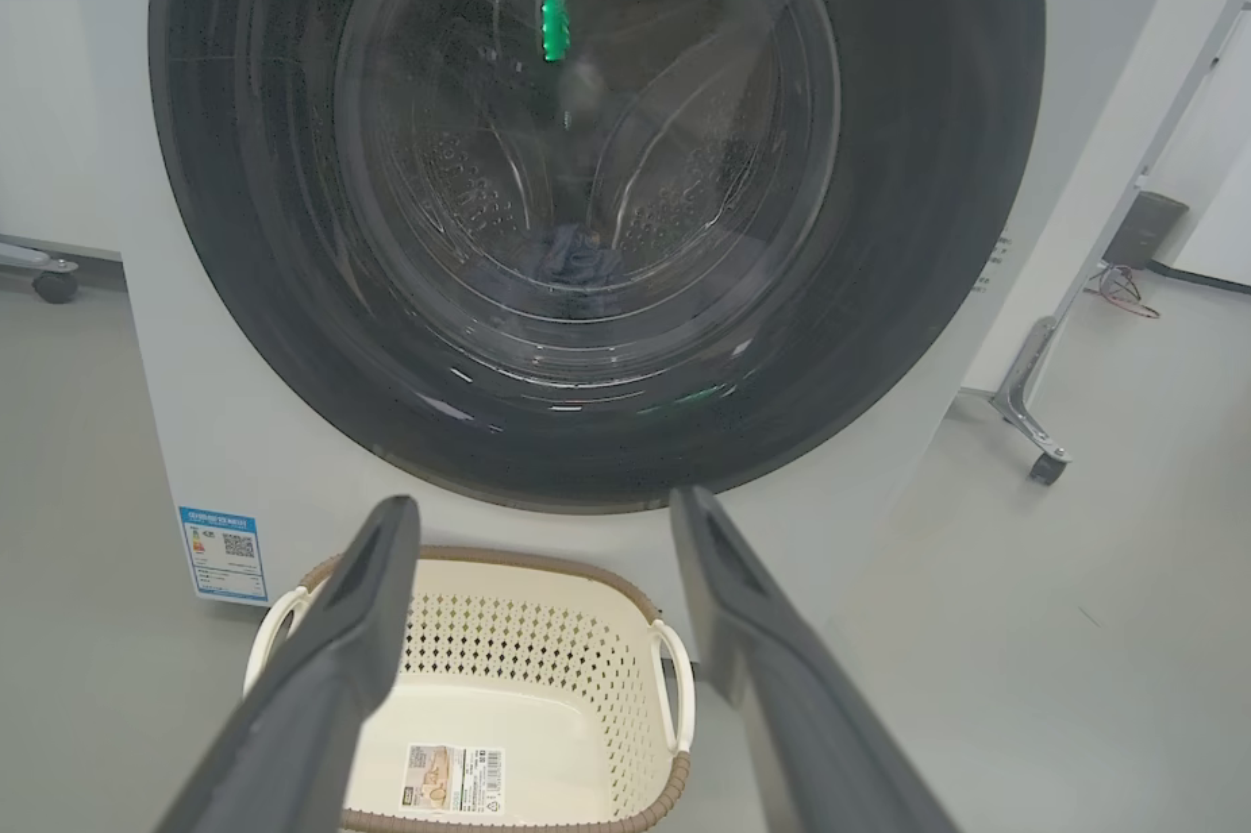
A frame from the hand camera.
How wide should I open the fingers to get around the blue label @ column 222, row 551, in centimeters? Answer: approx. 6.2 centimeters
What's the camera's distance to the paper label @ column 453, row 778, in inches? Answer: approx. 21.0 inches
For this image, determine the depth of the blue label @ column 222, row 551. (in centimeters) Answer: approx. 56.1 centimeters
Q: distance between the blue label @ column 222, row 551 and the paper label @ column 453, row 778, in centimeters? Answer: approx. 27.1 centimeters
